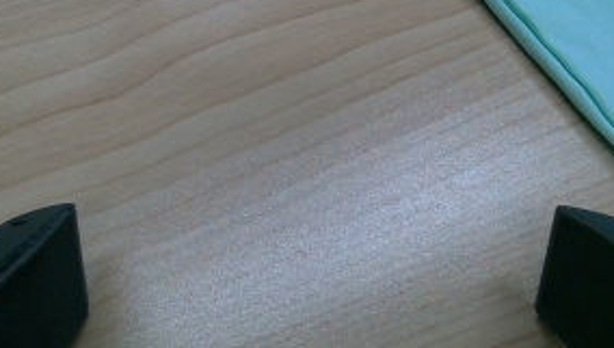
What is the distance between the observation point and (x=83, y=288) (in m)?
0.08

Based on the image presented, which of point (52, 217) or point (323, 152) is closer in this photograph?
point (52, 217)

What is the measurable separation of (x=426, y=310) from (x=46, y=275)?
7.3cm

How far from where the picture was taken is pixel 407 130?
120 mm

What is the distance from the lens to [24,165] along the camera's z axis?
10.7 cm

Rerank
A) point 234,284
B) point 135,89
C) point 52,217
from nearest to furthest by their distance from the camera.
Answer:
point 52,217, point 234,284, point 135,89

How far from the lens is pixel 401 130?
11.9 cm

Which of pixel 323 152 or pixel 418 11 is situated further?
pixel 418 11

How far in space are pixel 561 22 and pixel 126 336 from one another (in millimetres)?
139

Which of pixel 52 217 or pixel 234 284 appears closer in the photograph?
pixel 52 217

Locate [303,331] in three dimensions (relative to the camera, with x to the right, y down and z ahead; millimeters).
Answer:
(-1, 32, 94)

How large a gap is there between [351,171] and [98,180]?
6.0 cm

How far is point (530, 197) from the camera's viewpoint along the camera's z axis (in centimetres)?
11.3

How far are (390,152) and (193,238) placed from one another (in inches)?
2.02

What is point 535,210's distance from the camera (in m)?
0.11

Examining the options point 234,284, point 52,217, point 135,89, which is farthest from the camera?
point 135,89

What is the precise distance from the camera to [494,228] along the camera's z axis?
0.11m

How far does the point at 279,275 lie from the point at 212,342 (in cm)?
1.9

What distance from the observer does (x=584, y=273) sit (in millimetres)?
80

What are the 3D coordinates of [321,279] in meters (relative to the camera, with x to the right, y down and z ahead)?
(0.003, 0.023, 0.100)

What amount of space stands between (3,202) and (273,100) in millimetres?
69

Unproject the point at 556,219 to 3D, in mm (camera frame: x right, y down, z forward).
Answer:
(43, 8, 85)

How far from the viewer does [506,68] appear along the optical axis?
13.2 cm
